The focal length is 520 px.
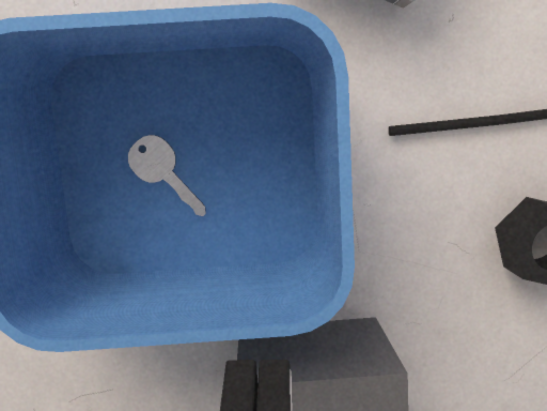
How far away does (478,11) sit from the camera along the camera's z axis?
0.811 feet

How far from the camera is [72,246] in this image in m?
0.26

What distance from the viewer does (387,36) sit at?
24.8 cm

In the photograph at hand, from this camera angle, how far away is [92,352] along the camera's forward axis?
0.27 metres

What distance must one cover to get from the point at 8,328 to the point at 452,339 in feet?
0.71

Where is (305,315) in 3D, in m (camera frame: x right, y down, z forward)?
(0.012, 0.041, 0.193)

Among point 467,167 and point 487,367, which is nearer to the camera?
point 467,167

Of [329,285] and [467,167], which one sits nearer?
[329,285]

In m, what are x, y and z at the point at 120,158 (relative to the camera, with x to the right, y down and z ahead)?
(-0.075, -0.023, 0.252)

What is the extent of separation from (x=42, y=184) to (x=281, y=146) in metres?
0.11

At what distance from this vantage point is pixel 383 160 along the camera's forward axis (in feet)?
0.85

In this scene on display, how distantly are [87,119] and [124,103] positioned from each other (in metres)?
0.02

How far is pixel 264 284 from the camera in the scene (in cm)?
23.3

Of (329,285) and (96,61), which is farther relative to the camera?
(96,61)

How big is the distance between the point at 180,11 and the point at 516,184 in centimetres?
19.0

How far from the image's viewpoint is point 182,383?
278 mm

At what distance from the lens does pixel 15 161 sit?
0.21 metres
